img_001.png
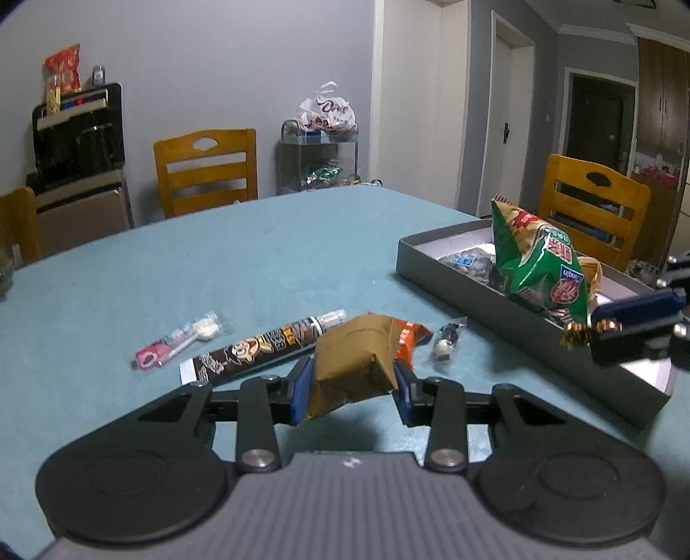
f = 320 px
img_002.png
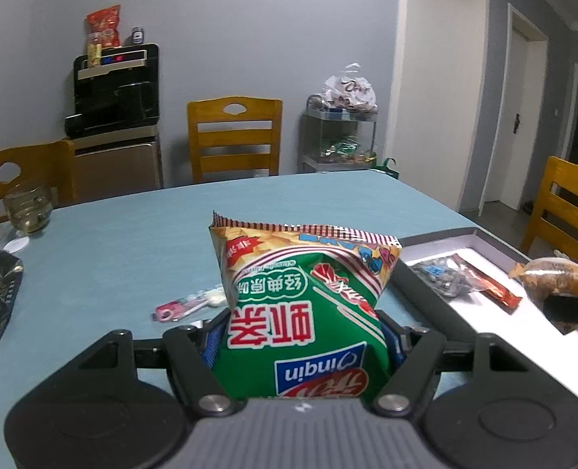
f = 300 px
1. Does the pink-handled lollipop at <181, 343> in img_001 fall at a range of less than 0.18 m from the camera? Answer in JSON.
{"result": false}
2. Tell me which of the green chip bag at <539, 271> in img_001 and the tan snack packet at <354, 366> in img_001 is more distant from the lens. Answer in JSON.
{"result": "green chip bag"}
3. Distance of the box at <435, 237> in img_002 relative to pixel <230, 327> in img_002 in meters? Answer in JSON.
{"result_m": 0.400}
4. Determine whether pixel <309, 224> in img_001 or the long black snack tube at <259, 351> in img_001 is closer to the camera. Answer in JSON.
{"result": "long black snack tube at <259, 351> in img_001"}
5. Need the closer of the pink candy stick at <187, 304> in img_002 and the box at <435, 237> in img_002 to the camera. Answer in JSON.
{"result": "pink candy stick"}
